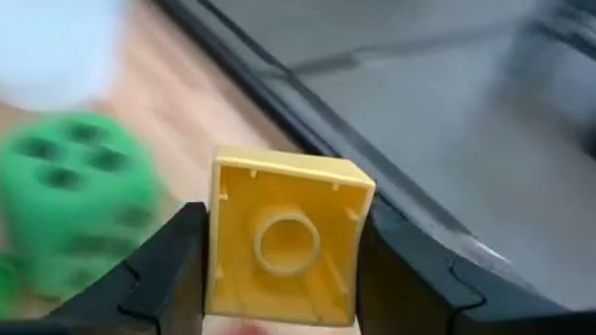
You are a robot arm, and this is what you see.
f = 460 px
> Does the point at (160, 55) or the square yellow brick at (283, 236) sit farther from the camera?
the point at (160, 55)
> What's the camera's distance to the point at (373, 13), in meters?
2.770 m
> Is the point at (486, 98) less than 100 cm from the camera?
no
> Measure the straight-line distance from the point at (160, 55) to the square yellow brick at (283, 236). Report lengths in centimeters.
41.6 cm
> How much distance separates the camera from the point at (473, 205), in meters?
1.805 m
